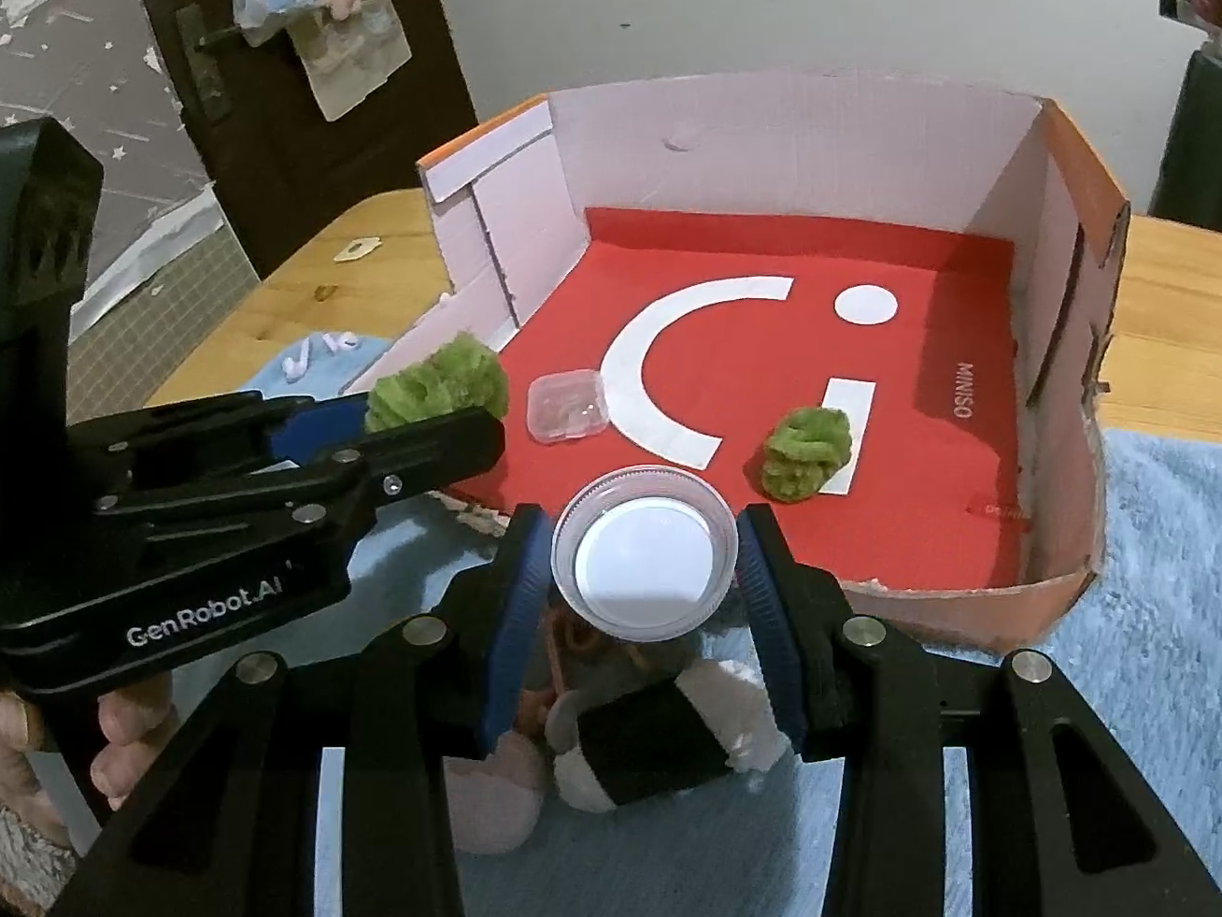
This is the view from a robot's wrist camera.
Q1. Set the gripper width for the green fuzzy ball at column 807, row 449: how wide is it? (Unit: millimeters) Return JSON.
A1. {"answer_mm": 30}

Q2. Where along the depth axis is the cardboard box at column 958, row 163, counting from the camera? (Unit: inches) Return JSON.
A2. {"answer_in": 9}

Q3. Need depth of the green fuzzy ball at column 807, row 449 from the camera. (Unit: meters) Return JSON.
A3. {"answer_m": 0.18}

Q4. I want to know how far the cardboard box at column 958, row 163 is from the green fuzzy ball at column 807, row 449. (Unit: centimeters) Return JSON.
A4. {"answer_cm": 17}

